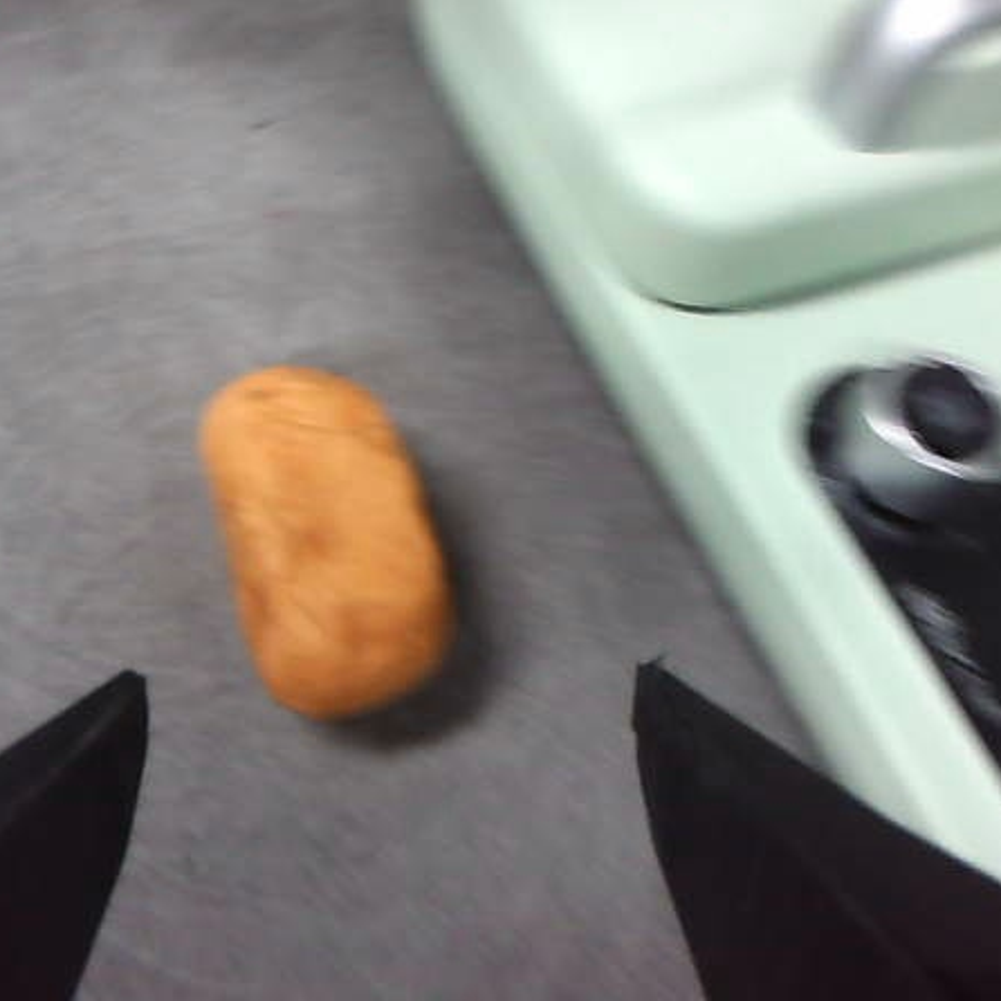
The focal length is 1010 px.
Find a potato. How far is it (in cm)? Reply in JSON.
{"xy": [328, 537], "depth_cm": 23.1}
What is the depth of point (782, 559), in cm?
22.5
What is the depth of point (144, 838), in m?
0.238
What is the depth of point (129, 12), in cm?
38.6
